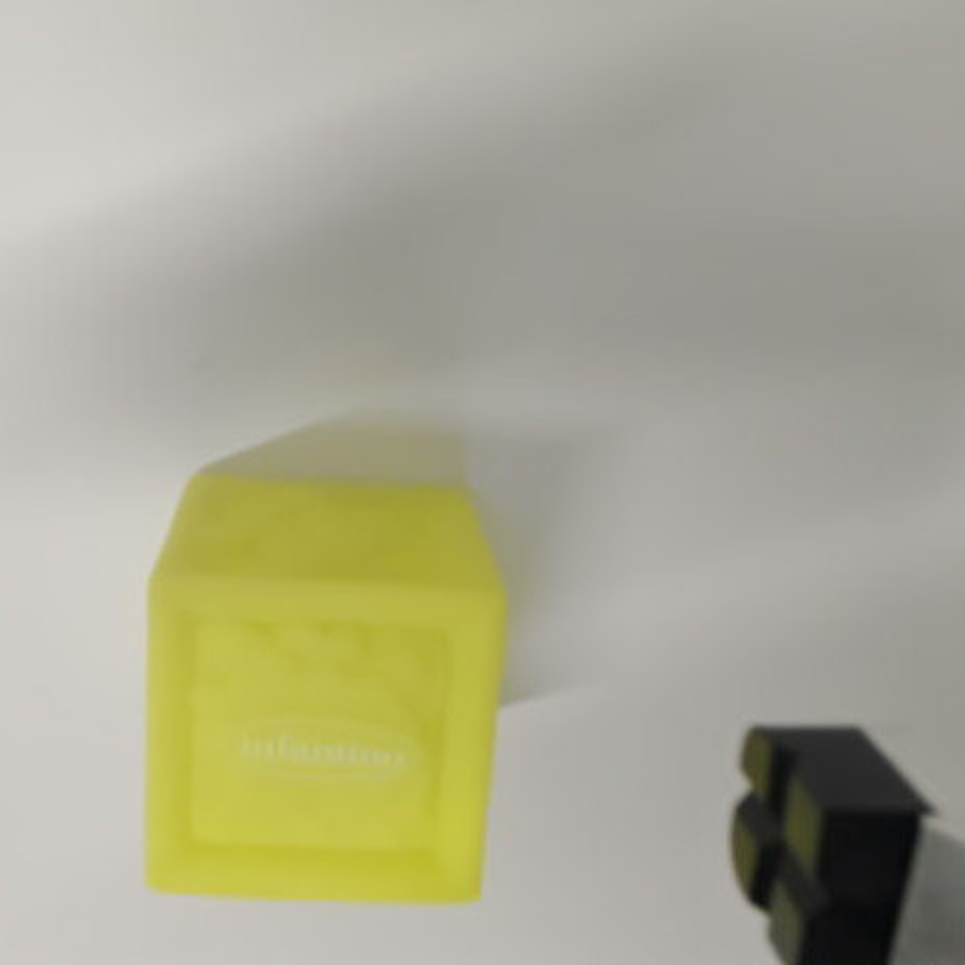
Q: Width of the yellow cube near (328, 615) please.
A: about 5.4 cm
